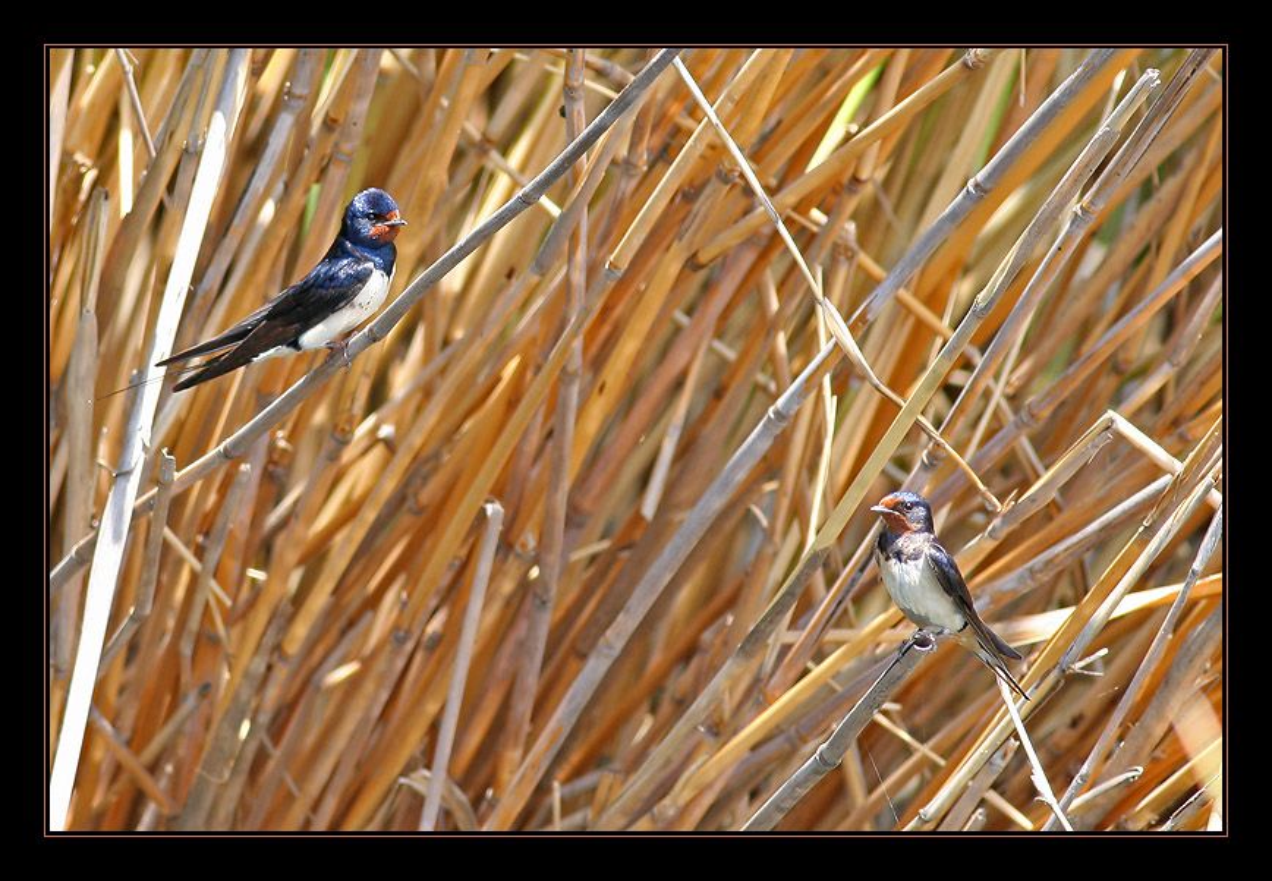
Question: Length of the straight line joining the spot at [367, 588] and the blue-backed swallow at pixel [314, 296]?
[A] 23 centimeters
[B] 6 centimeters
[C] 12 centimeters
Answer: [A] 23 centimeters

Question: Does the gap between the lens and the blue-backed swallow at pixel [314, 296] exceed 200 centimeters?
[A] No
[B] Yes
Answer: [A] No

Question: From the camera, how far is the spot at [323, 311]?
[A] 26 centimeters
[B] 104 centimeters
[C] 211 centimeters
[D] 52 centimeters
Answer: [B] 104 centimeters

Question: What's the z-distance of the spot at [367, 588] from the camera?
[A] 172 centimeters
[B] 84 centimeters
[C] 121 centimeters
Answer: [C] 121 centimeters

Question: distance from camera to the spot at [1063, 342]?
[A] 77 centimeters
[B] 122 centimeters
Answer: [B] 122 centimeters

Question: Does the spot at [1174, 717] fall at a range of less than 200 centimeters from the camera?
[A] Yes
[B] No
Answer: [A] Yes

